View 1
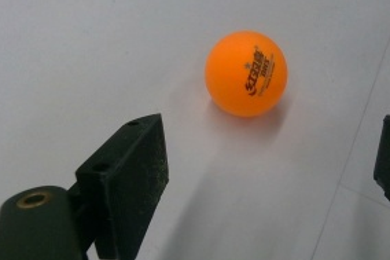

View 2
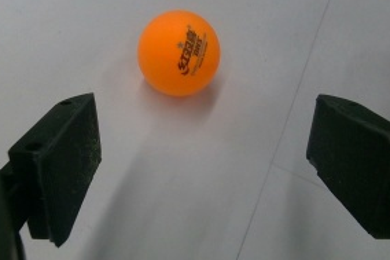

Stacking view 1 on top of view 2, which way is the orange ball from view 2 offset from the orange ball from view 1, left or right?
left
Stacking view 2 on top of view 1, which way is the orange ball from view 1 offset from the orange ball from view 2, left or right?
right
